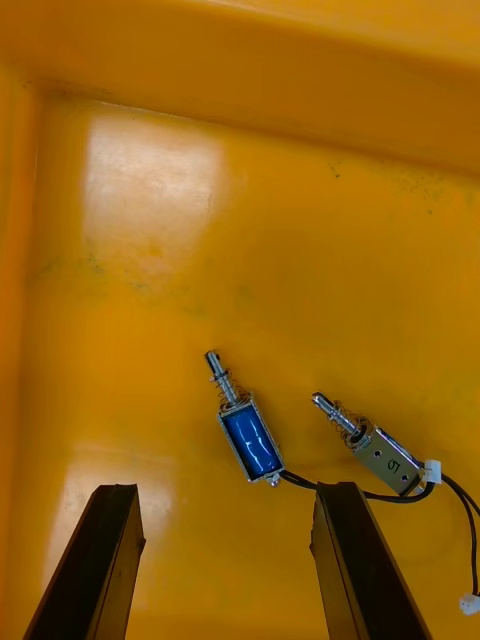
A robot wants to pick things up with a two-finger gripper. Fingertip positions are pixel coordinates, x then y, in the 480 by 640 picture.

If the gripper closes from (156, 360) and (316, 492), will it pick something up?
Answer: Yes

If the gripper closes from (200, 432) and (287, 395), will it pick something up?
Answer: Yes

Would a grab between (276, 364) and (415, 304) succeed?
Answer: No

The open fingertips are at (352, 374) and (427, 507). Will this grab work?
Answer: Yes

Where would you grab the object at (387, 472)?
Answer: [[326, 463], [421, 415]]

